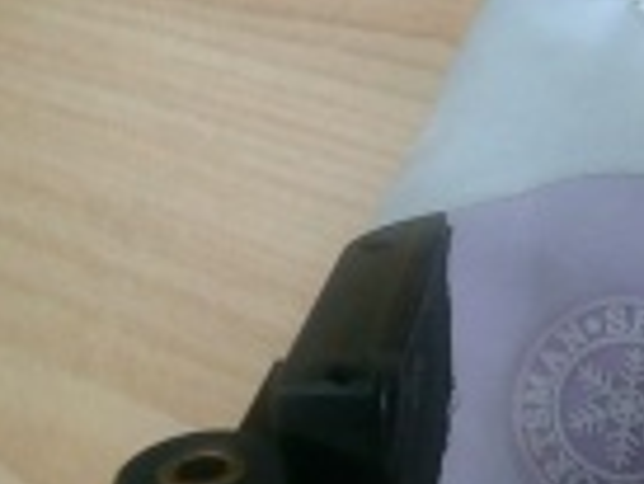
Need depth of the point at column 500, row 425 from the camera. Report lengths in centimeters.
Somewhere near 11.6 cm.
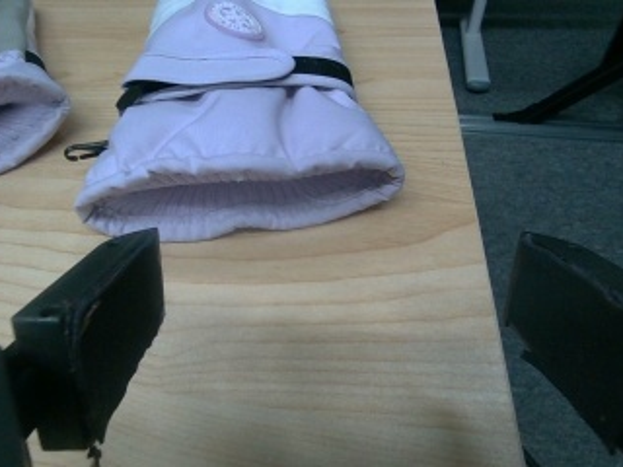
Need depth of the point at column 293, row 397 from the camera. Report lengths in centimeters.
Somewhere near 12.0 cm.
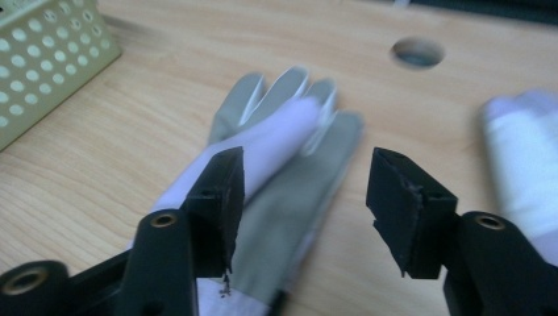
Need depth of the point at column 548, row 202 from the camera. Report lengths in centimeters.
Somewhere near 16.0 cm.
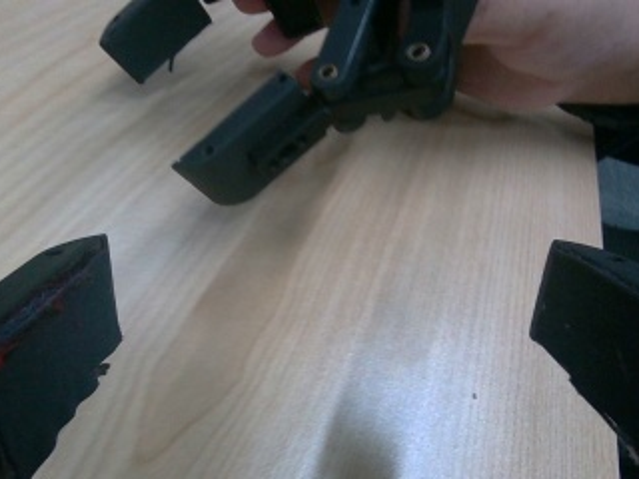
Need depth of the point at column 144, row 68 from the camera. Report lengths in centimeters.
Somewhere near 17.2 cm.
